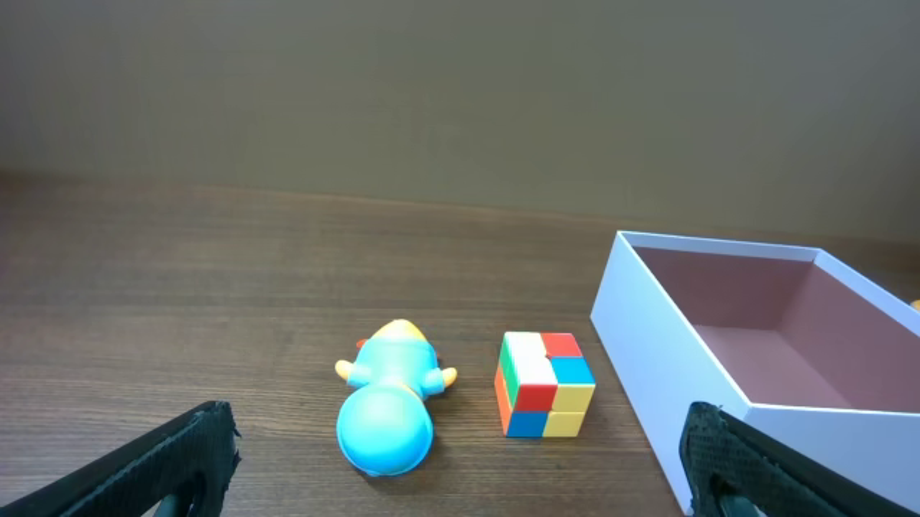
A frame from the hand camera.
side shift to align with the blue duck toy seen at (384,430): Left: 40 millimeters
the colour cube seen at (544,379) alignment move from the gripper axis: Right: 50 millimeters / down: 117 millimeters
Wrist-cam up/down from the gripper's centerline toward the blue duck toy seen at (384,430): Down
